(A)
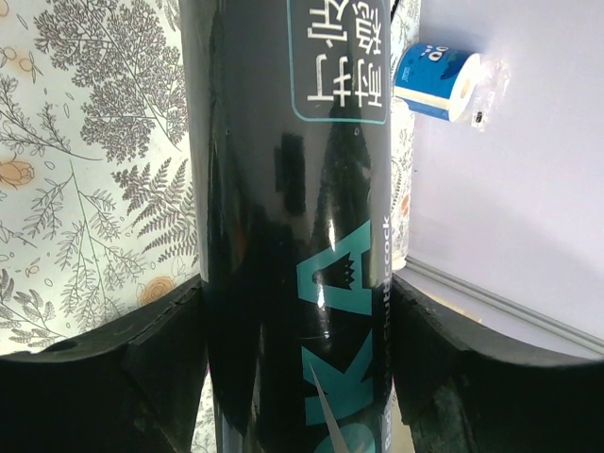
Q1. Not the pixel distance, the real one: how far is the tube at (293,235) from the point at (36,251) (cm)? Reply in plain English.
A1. That's roughly 25.2 centimeters.

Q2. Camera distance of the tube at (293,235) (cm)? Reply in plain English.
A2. 9.7 centimeters.

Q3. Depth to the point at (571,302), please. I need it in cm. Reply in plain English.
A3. It's 84.7 centimeters away.

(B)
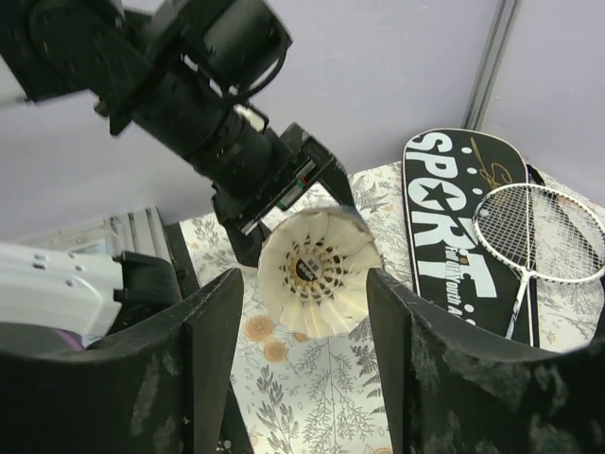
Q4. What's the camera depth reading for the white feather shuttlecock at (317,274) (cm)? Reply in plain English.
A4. I'd estimate 20.1 centimeters.

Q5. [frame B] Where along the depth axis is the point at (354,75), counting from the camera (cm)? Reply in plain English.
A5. About 67.3 centimeters.

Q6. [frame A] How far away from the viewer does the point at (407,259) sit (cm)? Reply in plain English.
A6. Maybe 112.4 centimeters.

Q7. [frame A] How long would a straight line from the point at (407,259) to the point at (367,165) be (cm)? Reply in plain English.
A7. Close to 106.9 centimeters.

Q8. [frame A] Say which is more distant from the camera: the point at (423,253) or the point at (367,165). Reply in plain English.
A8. That would be the point at (423,253).

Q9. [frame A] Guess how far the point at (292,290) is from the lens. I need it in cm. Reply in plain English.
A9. Its depth is about 9.8 centimeters.

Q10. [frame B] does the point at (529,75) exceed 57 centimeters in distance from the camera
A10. yes

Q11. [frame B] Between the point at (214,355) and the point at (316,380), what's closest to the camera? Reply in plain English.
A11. The point at (214,355) is the nearer one.

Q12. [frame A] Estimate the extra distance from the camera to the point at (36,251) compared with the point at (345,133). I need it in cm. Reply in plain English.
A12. That's about 16.5 centimeters.

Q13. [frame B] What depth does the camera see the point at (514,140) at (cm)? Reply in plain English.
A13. Looks like 79.9 centimeters.

